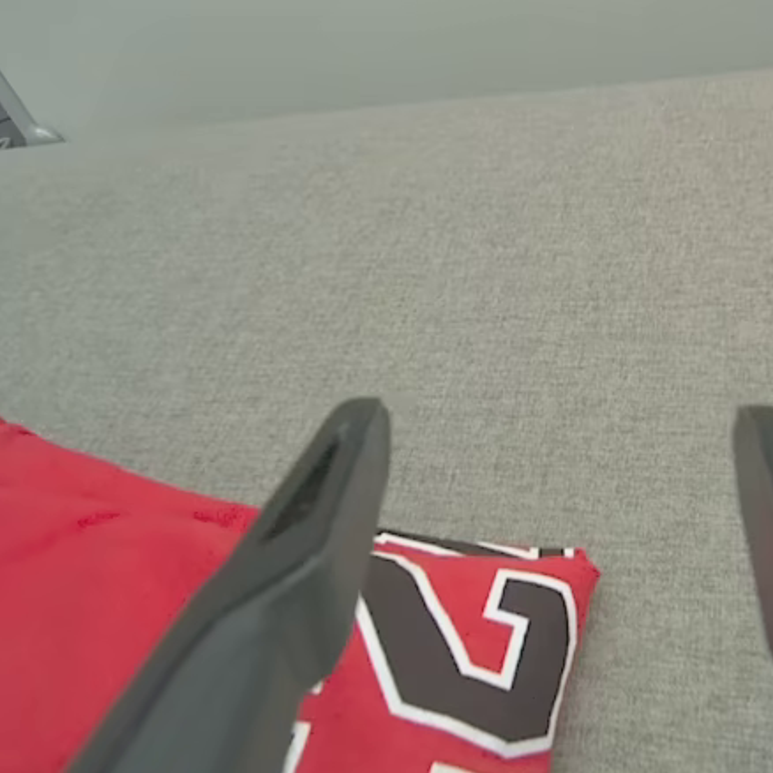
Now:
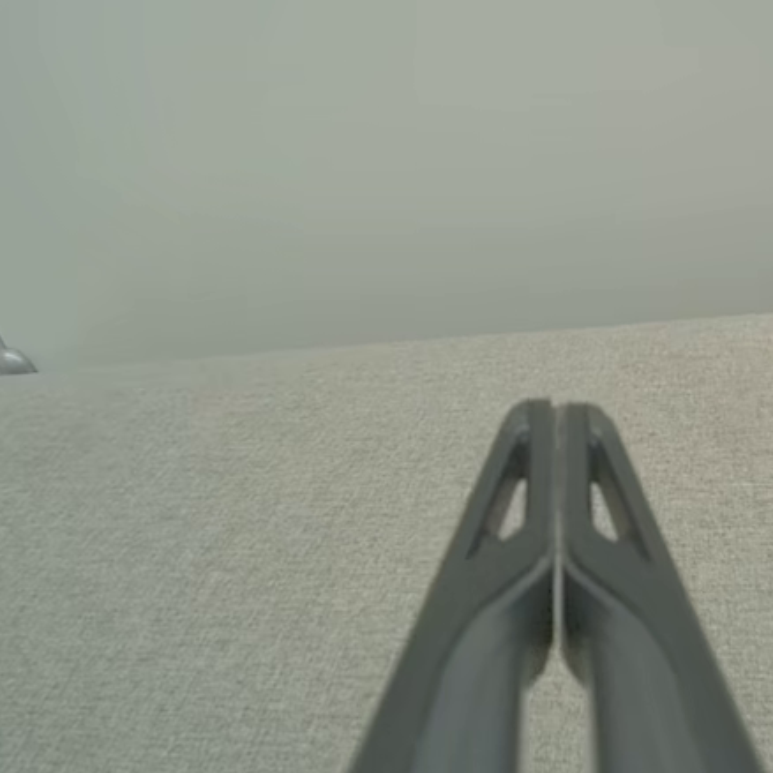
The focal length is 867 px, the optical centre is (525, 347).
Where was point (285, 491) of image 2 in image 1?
[311, 253]
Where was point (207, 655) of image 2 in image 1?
[238, 412]
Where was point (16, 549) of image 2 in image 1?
[49, 314]
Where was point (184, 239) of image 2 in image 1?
out of view
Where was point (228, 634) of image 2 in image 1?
[258, 392]
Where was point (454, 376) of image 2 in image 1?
[485, 135]
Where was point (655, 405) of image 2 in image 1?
[701, 160]
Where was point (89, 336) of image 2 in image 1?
[116, 109]
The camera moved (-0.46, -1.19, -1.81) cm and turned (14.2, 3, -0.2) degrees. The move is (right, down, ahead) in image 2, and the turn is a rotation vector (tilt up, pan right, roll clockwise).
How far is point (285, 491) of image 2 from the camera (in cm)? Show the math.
Same point in image 1: (311, 253)
Lens distortion: small
With the camera's turn undone = (311, 253) rotated by (-14.2, -3, 0.2) degrees = (261, 468)
Shift in x = 261 − 285 = -24 px
Pixels from centre = 261 − 525 = -264 px
Depth = (focal length × move right − pixels from centre × move ahead) / shift = (867 × (-0.46) − (-264) × (-1.81)) / (-24) = (-398.82 − 477.84) / (-24) = -876.66 / (-24) = 36.5 cm
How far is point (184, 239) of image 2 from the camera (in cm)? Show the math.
Same point in image 1: out of view, so can't triangulate
Estimated depth ≈ 76.0 cm
